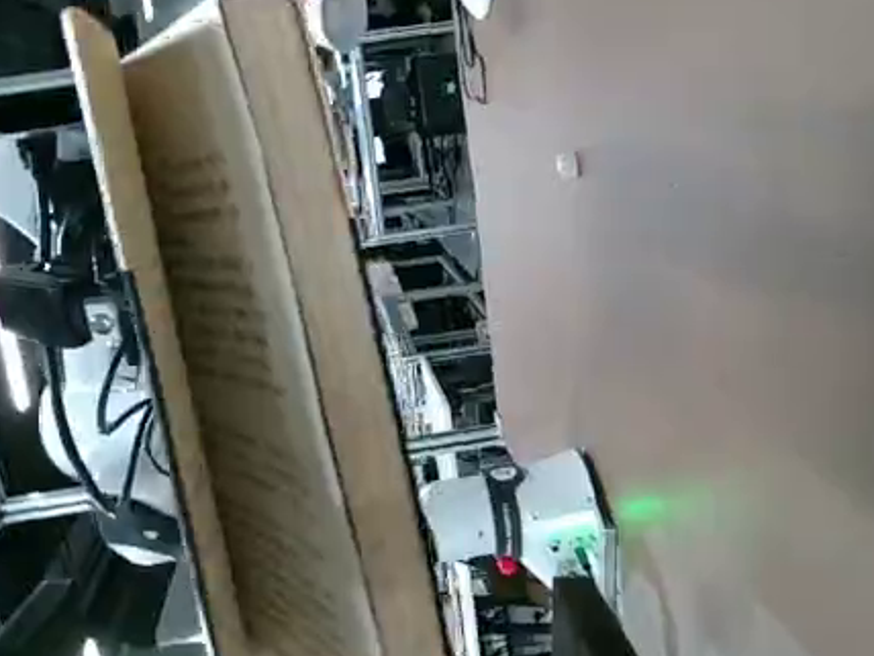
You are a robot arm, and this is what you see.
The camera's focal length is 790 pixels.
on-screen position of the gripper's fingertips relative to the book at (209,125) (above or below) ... Below
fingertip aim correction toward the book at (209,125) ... Left: 2.1 centimeters and up: 8.8 centimeters
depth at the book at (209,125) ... 14.9 centimeters
